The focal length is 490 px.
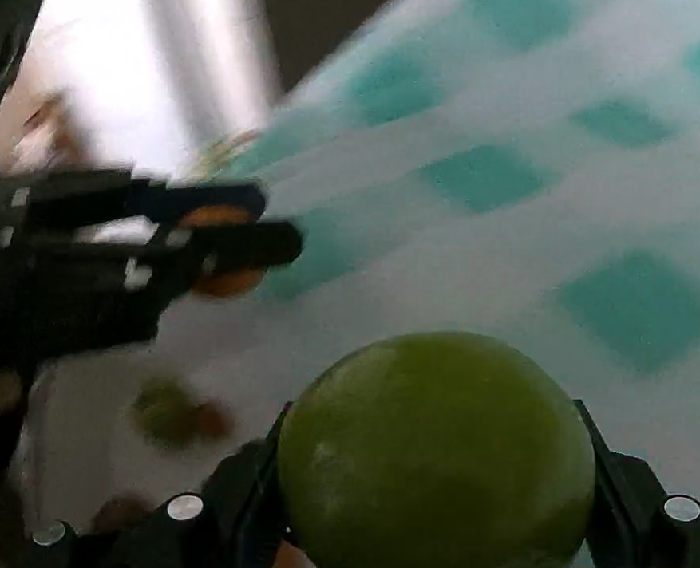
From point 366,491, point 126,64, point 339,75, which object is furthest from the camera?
point 126,64

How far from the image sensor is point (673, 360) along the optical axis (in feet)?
0.481

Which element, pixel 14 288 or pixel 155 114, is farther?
pixel 155 114

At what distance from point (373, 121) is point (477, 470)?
0.265 metres

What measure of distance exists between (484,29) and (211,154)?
1121 mm

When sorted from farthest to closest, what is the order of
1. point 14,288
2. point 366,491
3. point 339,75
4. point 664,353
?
point 339,75
point 664,353
point 14,288
point 366,491

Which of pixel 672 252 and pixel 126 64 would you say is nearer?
pixel 672 252

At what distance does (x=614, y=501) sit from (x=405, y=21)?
12.88 inches

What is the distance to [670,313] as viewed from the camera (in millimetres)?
160

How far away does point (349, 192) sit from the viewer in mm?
251

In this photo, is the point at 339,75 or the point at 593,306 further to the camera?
the point at 339,75

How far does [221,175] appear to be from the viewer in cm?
29.7

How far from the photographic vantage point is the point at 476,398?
79 mm

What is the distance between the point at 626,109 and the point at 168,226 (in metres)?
0.275

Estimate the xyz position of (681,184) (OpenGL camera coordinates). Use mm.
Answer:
(169, 53, -209)

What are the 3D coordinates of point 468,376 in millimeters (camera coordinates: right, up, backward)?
(20, -16, -82)

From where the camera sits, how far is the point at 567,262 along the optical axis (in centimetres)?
18.8

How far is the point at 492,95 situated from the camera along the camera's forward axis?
0.978 feet

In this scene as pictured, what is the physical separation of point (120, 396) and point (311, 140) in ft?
0.615

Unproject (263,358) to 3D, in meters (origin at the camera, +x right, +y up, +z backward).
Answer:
(-0.034, -0.029, -0.189)

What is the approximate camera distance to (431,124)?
0.286 m

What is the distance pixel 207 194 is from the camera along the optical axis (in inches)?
7.98

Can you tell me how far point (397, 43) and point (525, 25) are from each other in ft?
0.298
